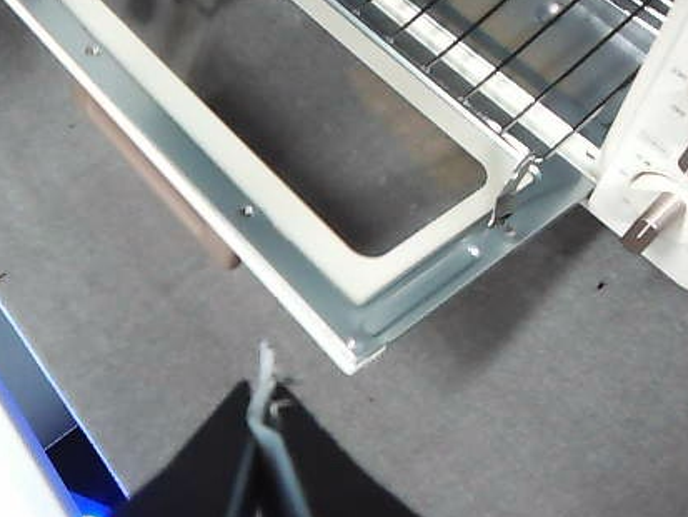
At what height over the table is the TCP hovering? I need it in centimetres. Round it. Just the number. 26
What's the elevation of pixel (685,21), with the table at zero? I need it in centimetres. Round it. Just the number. 17
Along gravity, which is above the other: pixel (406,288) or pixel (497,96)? pixel (406,288)
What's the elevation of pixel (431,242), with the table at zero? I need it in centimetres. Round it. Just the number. 7
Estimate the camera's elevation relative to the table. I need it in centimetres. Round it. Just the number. 39
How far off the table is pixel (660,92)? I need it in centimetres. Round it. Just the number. 14
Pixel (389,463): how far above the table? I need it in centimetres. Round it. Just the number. 0
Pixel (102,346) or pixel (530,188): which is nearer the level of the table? pixel (102,346)
